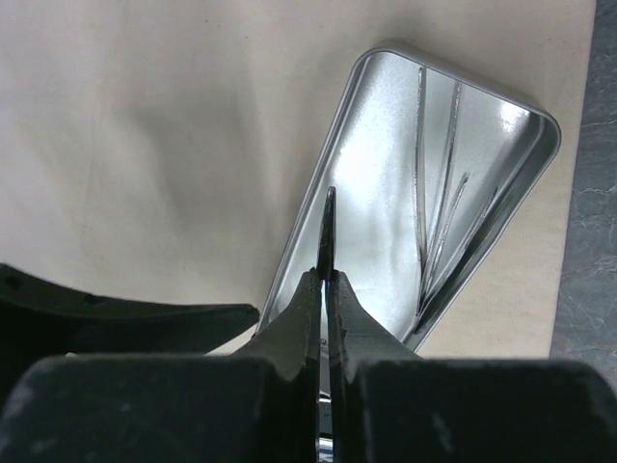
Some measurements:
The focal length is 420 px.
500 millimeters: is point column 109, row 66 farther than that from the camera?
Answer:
No
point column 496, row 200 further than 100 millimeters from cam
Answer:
Yes
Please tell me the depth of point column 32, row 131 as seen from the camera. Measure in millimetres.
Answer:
Roughly 265 millimeters
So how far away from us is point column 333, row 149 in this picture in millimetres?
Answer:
Roughly 213 millimeters
